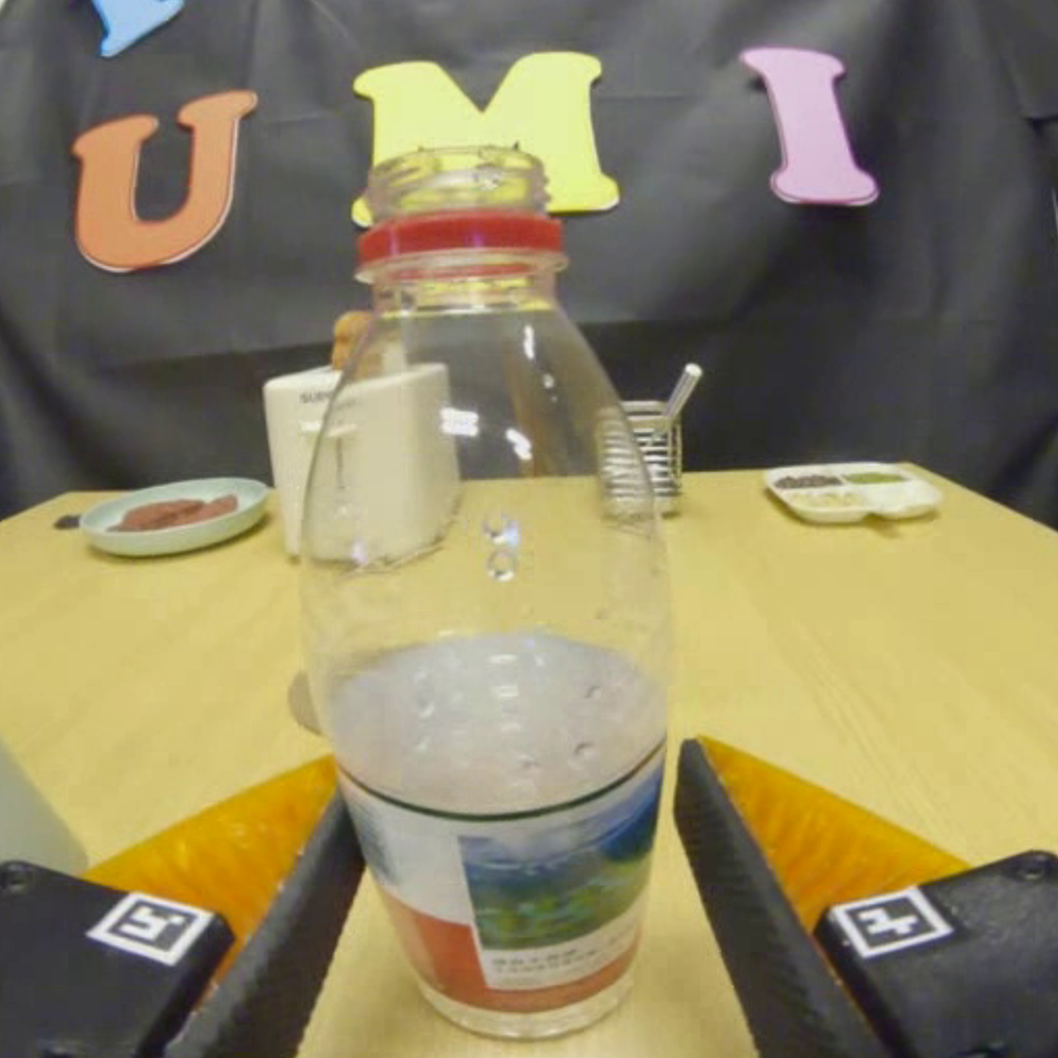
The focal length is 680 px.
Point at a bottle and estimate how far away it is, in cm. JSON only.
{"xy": [487, 560], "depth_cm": 9.6}
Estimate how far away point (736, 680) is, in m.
0.328
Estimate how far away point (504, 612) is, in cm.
9.7
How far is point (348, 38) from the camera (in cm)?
76.5
